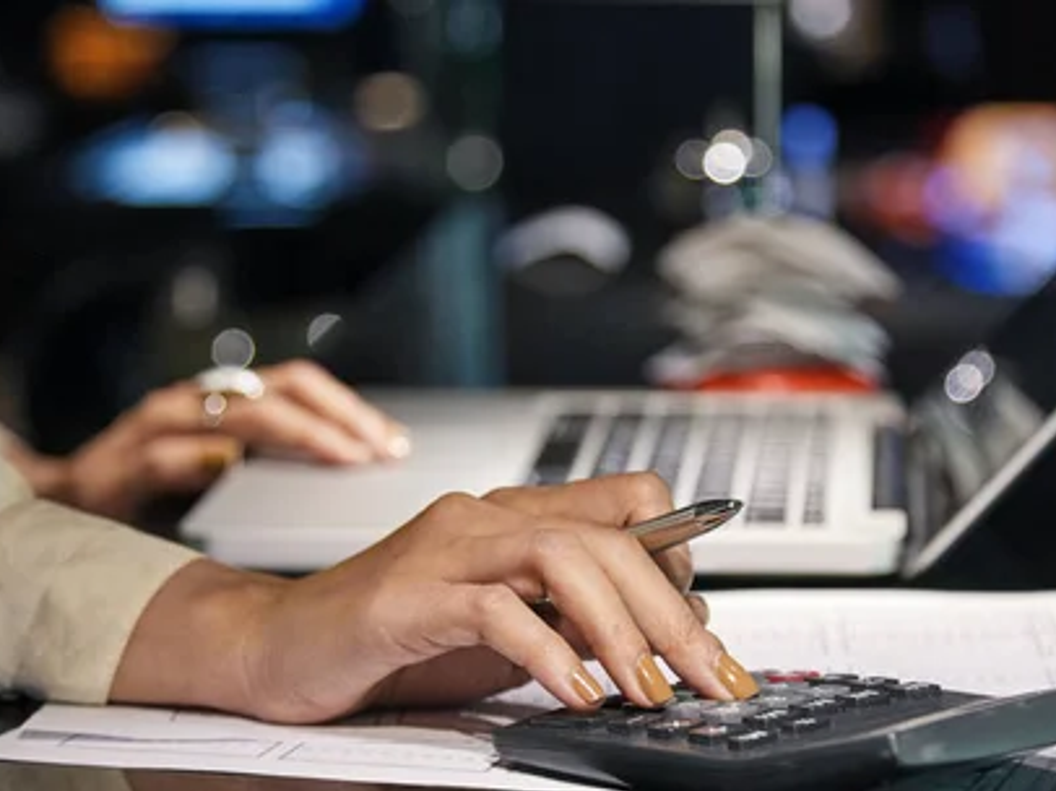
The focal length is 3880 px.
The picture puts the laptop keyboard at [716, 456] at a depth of 124.3 cm.
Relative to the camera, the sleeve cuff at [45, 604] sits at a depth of 100.7 cm.
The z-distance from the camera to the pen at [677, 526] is 94.3 cm.
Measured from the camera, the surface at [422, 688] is 98.5 cm away.
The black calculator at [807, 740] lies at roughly 86.3 cm from the camera.
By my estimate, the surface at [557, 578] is 92.2 cm from the camera.
